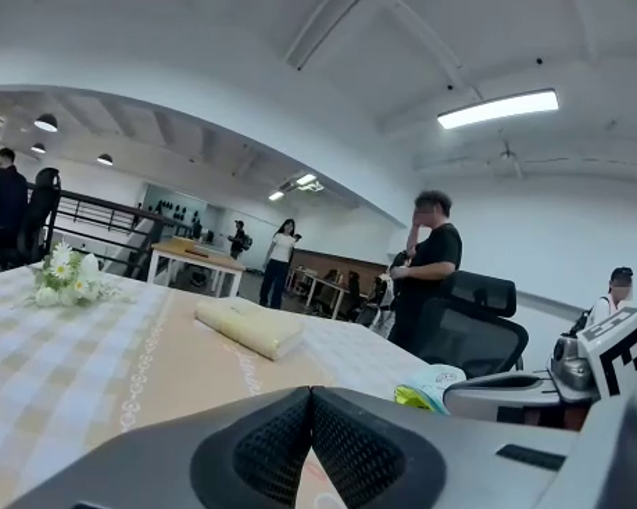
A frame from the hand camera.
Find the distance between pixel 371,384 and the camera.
1.2 ft.
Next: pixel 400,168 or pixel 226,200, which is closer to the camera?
Pixel 400,168.
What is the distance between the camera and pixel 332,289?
15.2 ft.
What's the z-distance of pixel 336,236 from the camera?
17.7 ft.
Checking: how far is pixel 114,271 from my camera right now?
7.4 ft.
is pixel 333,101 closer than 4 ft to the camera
No.
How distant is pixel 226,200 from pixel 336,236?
9.5 ft.
